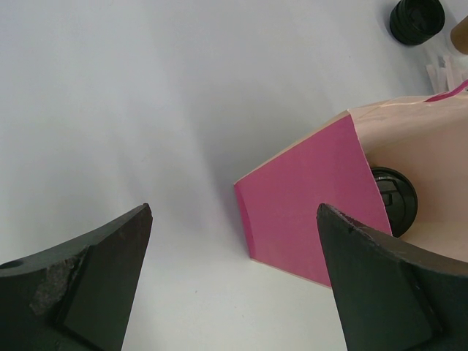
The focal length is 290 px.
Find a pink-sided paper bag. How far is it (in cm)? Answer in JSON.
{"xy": [307, 212], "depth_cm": 21.8}
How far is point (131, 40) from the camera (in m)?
0.410
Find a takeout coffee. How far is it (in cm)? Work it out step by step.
Pixel: (395, 201)
Endpoints: (389, 168), (409, 228)
Apparent span = √((409 − 389)² + (228 − 168)²) = 63 px
Actual span ≈ 7.5 cm
Distance from the camera = focal length × actual span ÷ apparent span = 290 × 7.5 ÷ 63 = 34.5 cm
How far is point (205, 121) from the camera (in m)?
0.411
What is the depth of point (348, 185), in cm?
16.7
